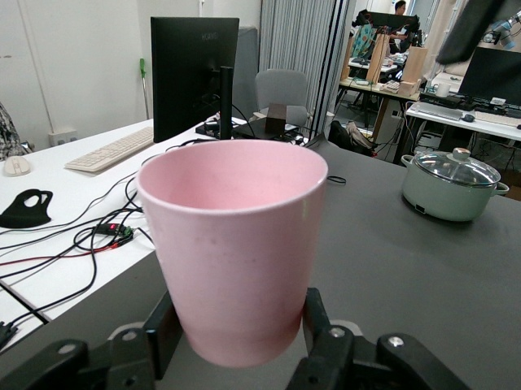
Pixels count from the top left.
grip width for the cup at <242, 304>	0.056 metres
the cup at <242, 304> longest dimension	0.094 metres
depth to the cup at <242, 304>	0.106 metres
